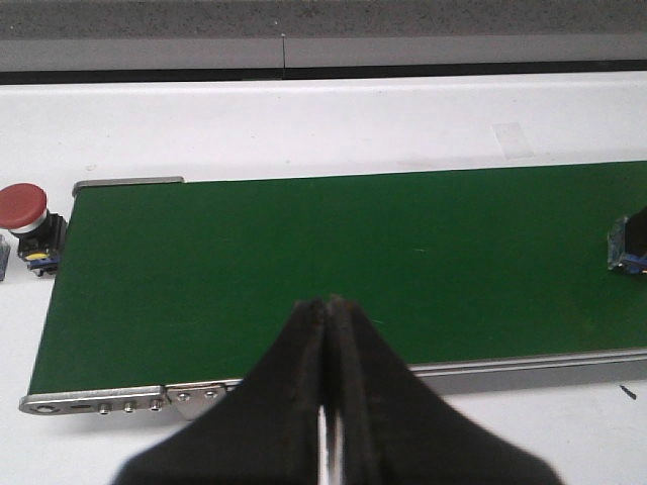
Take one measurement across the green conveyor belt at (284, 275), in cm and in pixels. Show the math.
Real span ≈ 36.5 cm
Endpoints: (54, 291), (606, 254)
Span in pixels = √((606 − 54)² + (291 − 254)²) = 553 px
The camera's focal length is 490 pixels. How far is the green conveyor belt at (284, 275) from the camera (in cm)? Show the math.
Depth = focal length × real span ÷ span in pixels = 490 × 36.5 ÷ 553 = 32.3 cm
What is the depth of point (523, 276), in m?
0.332
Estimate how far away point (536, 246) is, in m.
0.346
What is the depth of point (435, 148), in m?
0.486
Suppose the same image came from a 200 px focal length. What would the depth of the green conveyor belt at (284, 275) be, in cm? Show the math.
Depth = focal length × real span ÷ span in pixels = 200 × 36.5 ÷ 553 = 13.2 cm
